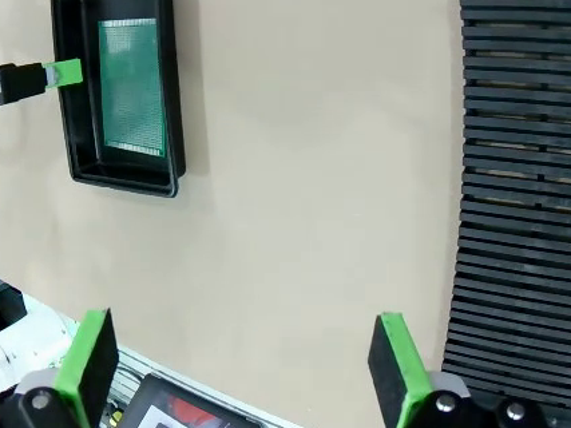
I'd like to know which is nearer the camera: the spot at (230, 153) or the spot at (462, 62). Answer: The spot at (462, 62).
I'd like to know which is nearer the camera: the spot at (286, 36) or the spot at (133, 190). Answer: The spot at (286, 36).
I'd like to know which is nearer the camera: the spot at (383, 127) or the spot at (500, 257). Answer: The spot at (500, 257).
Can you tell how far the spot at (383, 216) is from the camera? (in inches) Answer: Around 12.4 inches.
